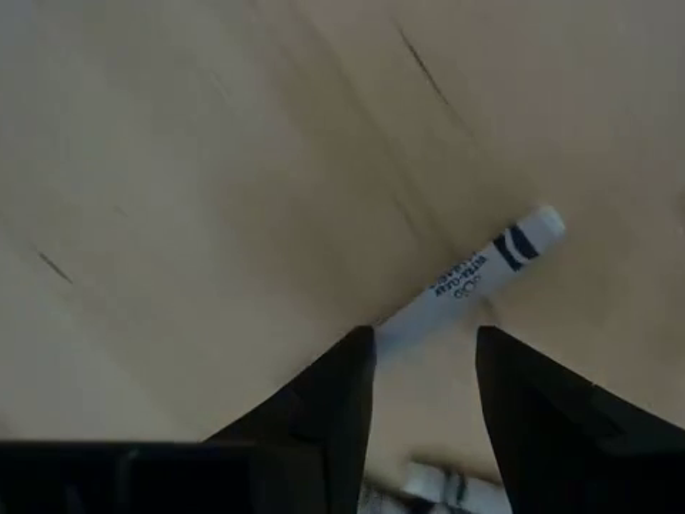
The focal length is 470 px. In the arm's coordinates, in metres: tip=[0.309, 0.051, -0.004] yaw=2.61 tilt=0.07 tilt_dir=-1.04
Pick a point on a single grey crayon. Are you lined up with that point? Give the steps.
Single grey crayon: pixel (484, 271)
Spot straight below the gripper: (428, 327)
Offset right in the image ≈ 0.013 m
Offset up in the image ≈ 0.015 m
Image right, in the arm's axes = (cos(yaw), sin(yaw)) = (cos(2.61), sin(2.61)) = (-0.862, 0.507)
Image up, in the arm's axes = (-sin(yaw), cos(yaw)) = (-0.507, -0.862)
Move = offset right × image right + offset up × image up = 0.013 × (-0.862, 0.507) + 0.015 × (-0.507, -0.862) = (-0.019, -0.006) m
Target = tip + move = (0.309, 0.051) + (-0.019, -0.006) = (0.290, 0.045) m
Distance to move = √((-0.019)² + (-0.006)²) = 0.01992 m
Lined up (within 0.02 m)? 0.01992 < 0.02, so yes
